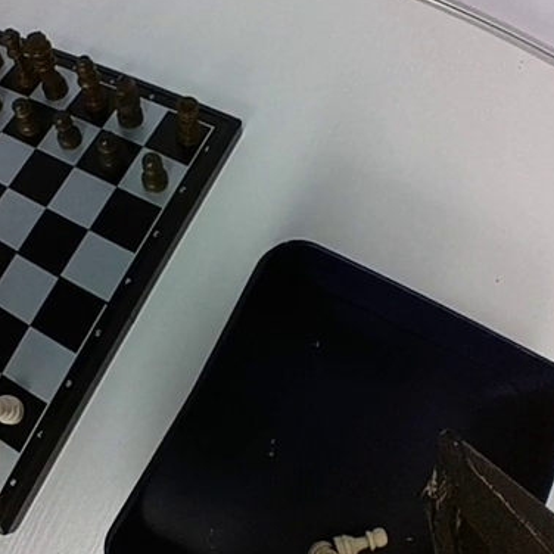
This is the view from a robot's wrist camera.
The left-right offset of the blue tray at (385, 374) with respect to the end effector is 10 cm to the right.
Measured along the approach axis, the fingertips are short of the blue tray at (385, 374) by 14 cm.
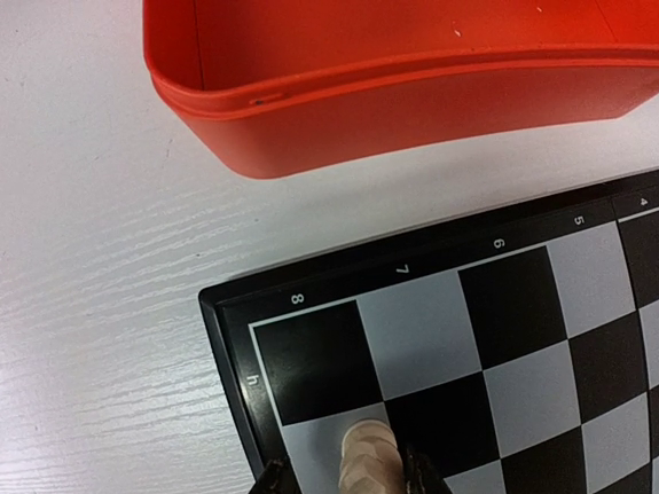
The left-right offset of the board at (530, 287) with respect to the end effector is 6 cm to the right.
Measured along the approach axis, the fingertips are short of the board at (530, 287) by 4 cm.
